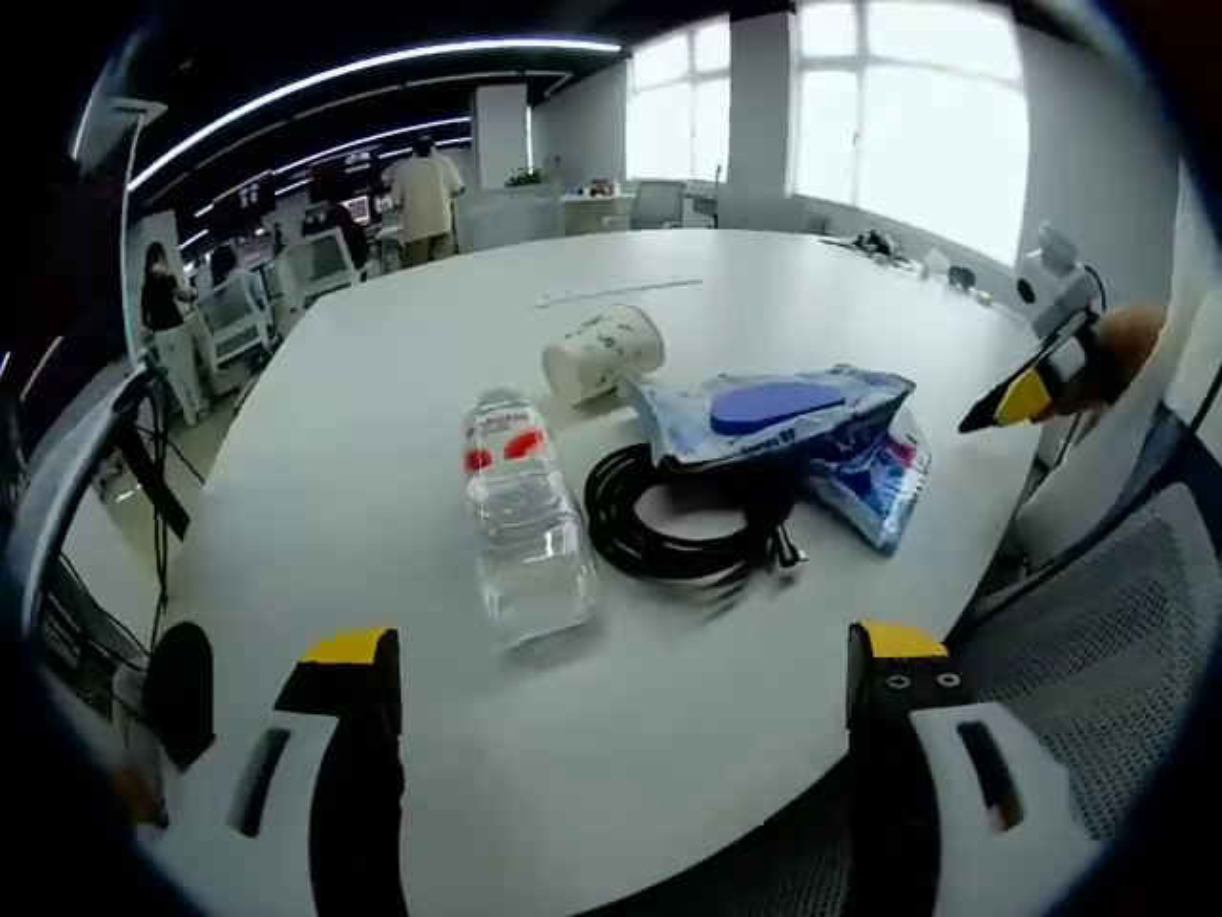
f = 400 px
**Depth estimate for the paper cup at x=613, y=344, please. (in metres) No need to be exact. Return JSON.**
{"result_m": 0.30}

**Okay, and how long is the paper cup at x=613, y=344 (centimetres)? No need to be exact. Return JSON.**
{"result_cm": 10}

